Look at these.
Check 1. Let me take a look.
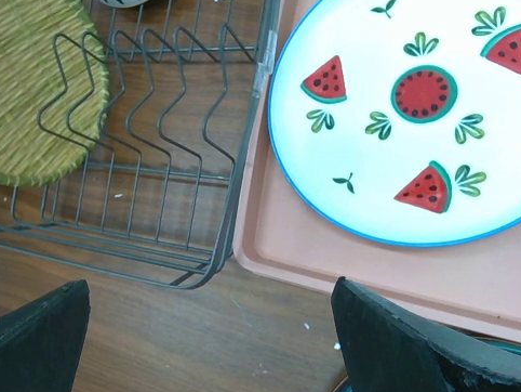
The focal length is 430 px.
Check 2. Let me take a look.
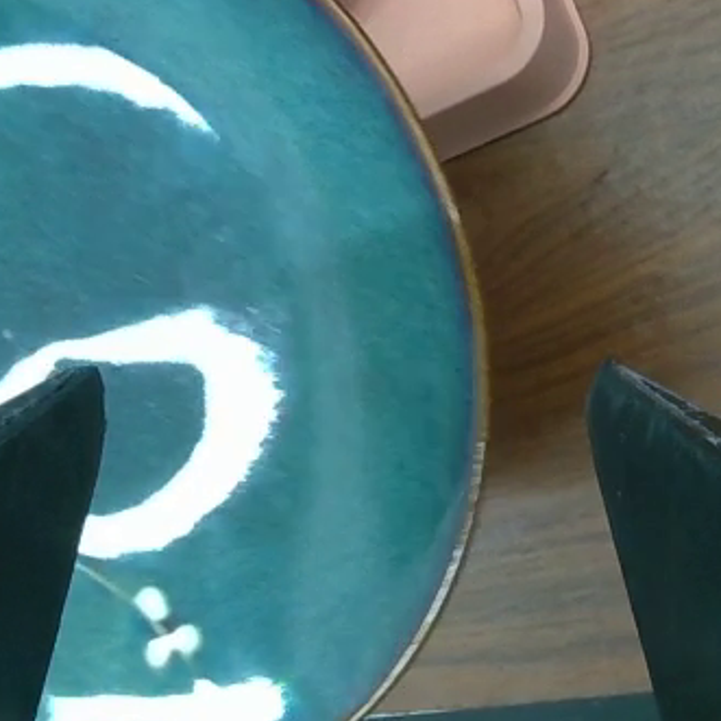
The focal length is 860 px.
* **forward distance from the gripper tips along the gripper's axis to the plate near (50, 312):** 4.1 cm
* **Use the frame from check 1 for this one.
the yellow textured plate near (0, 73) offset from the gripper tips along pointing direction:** 23.1 cm
